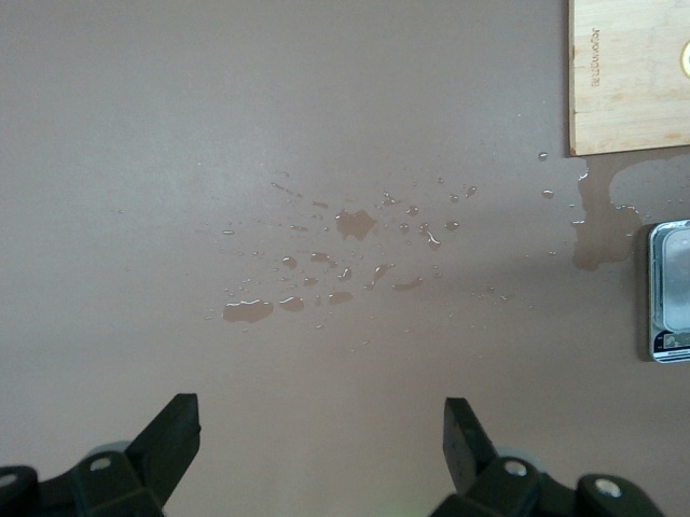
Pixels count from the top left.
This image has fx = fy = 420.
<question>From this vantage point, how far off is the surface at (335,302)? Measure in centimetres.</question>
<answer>roughly 59.9 cm</answer>
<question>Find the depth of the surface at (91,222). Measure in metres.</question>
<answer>roughly 0.578 m</answer>
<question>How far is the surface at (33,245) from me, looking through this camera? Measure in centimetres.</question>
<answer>roughly 58.3 cm</answer>
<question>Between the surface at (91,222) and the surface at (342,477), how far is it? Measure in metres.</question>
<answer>roughly 0.530 m</answer>
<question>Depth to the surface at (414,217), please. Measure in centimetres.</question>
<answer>roughly 57.8 cm</answer>
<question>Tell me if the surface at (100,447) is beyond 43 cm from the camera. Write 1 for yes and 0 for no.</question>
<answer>1</answer>
